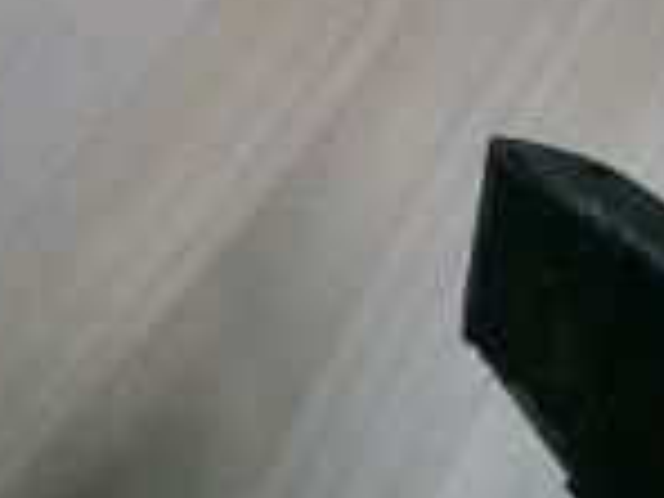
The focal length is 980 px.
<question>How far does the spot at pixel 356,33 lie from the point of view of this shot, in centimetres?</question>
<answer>17 centimetres</answer>
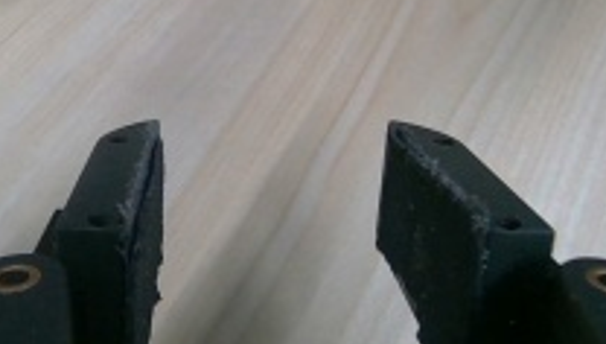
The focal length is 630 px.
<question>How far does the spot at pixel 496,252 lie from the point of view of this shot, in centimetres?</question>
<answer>8 centimetres</answer>
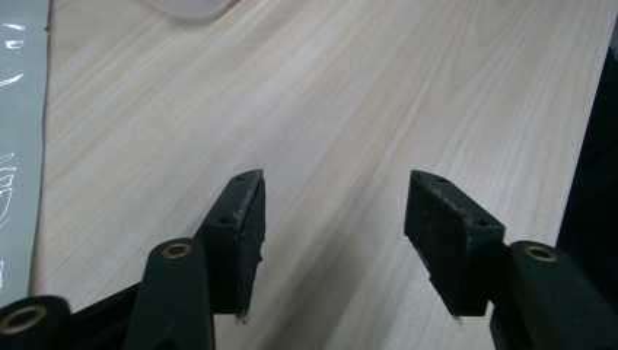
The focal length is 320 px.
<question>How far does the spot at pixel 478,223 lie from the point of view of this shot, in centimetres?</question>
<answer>7 centimetres</answer>
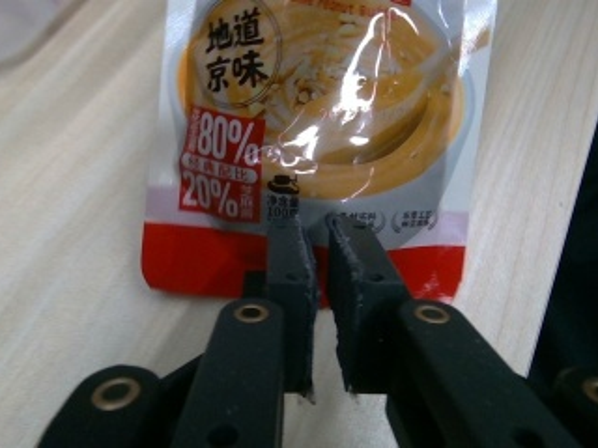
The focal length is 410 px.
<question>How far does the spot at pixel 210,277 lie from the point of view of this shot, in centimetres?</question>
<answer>11 centimetres</answer>
